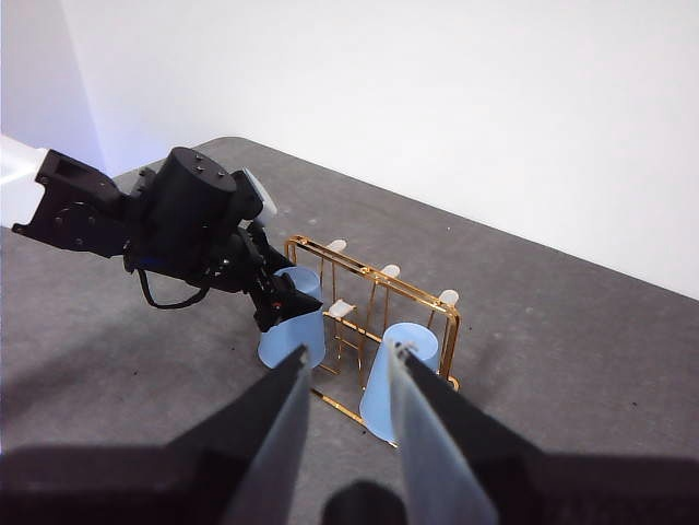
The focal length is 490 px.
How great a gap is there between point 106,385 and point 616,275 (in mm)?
784

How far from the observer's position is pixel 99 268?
0.772m

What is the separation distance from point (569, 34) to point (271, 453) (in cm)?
78.4

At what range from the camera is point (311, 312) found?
528 mm

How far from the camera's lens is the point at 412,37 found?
835 millimetres

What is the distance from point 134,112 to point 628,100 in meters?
1.199

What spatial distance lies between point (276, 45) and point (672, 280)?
2.742 feet

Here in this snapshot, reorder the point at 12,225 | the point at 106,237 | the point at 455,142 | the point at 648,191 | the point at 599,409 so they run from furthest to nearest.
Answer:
the point at 455,142 > the point at 648,191 > the point at 599,409 > the point at 106,237 > the point at 12,225

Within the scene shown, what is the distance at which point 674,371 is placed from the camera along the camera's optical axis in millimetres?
664

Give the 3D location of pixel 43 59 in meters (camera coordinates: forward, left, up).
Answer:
(1.315, 0.841, 0.537)

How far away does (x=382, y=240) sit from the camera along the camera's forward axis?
878mm

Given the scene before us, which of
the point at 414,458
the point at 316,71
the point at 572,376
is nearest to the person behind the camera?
the point at 414,458

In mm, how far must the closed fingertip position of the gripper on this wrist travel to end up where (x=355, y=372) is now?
519

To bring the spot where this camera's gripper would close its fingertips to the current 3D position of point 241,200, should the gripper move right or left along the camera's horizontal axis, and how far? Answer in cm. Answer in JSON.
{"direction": "left", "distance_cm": 10.0}

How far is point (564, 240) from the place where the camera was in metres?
0.870

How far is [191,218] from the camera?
1.326 feet

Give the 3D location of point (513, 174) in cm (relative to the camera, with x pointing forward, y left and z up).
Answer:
(86.1, -27.1, 15.1)

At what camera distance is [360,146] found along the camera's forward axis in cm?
100.7

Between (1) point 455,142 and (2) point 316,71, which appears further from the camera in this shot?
(2) point 316,71

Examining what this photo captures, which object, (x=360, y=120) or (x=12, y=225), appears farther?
(x=360, y=120)

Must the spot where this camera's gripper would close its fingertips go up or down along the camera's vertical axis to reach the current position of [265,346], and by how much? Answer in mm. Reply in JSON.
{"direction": "down", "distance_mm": 69}

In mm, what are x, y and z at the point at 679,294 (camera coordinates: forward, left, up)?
(797, -518, -55)

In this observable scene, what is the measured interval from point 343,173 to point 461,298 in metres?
0.438

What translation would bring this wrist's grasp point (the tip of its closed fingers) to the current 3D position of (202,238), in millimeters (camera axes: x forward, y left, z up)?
(290, 134, 45)

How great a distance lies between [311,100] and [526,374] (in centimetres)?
68.3

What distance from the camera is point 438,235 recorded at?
2.946ft

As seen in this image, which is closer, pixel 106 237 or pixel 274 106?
pixel 106 237
